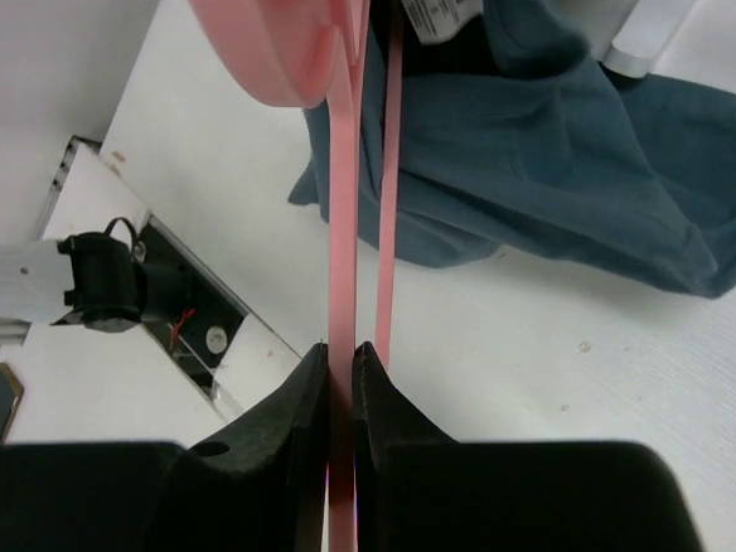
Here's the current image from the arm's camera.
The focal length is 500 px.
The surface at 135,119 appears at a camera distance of 63.7 centimetres.
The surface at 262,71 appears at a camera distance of 8.1 centimetres.
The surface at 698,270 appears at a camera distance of 27.9 centimetres.
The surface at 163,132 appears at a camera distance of 60.7 centimetres.
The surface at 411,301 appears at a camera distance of 42.3 centimetres.
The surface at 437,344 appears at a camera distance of 40.8 centimetres.
